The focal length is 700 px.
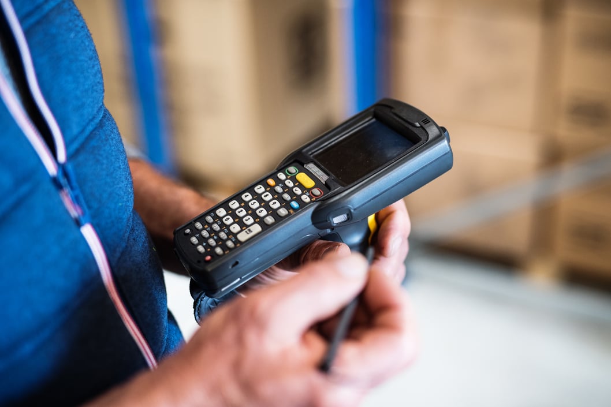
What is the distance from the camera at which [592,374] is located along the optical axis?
137cm

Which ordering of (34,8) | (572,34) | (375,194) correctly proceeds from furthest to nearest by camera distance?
(572,34)
(375,194)
(34,8)

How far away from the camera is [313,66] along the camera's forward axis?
1915 millimetres

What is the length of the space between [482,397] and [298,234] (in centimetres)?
93

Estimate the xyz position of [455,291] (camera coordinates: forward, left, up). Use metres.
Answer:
(1.60, -0.34, -0.20)

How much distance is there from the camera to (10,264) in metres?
0.42

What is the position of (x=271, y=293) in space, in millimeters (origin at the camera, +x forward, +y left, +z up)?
(406, 20, -52)

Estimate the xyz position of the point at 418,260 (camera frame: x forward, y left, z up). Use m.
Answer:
(1.67, -0.27, -0.14)

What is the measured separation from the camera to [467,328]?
1.51 m

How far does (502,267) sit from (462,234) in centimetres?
12

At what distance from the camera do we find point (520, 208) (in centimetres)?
155

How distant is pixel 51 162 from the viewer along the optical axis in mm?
437

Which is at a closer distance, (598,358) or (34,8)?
(34,8)

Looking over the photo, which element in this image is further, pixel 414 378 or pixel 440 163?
pixel 414 378

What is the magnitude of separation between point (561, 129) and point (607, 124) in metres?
0.09

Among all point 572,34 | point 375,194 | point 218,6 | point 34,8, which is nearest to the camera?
point 34,8

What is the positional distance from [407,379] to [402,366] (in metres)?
1.06

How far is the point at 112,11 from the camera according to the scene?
175 centimetres

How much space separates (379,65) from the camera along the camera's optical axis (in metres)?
1.62

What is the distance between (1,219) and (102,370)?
0.13 m

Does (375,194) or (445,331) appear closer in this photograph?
(375,194)

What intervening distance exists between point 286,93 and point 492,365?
0.85 metres

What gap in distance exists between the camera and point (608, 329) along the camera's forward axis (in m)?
1.47
